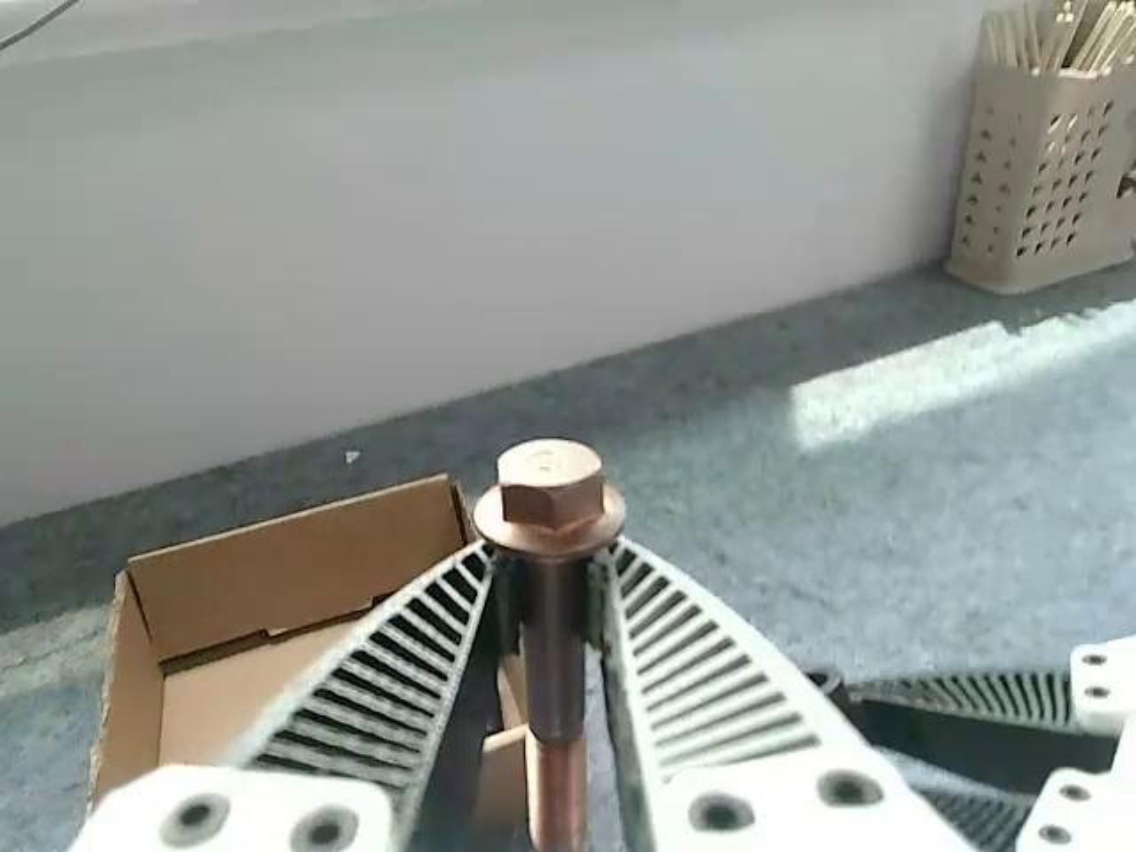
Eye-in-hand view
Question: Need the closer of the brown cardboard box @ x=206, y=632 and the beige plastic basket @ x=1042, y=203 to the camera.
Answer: Going with the brown cardboard box.

